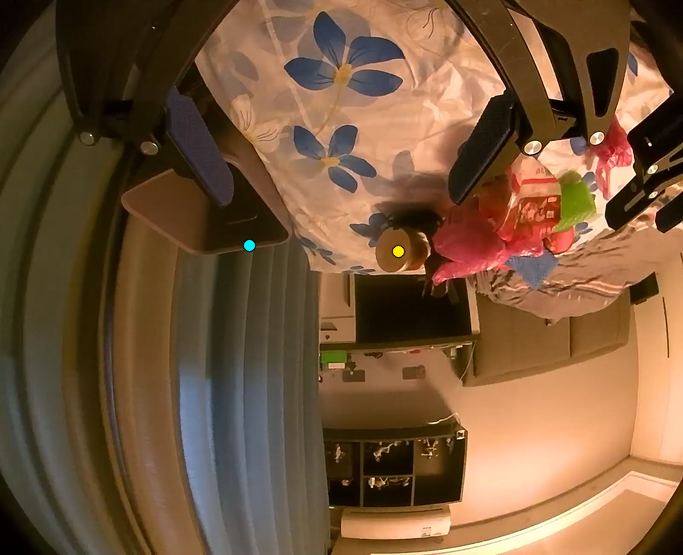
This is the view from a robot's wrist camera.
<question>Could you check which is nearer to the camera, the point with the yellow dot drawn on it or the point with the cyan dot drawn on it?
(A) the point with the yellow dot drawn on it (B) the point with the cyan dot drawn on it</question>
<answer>A</answer>
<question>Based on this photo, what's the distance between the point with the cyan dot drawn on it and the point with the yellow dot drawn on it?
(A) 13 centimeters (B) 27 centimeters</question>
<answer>B</answer>
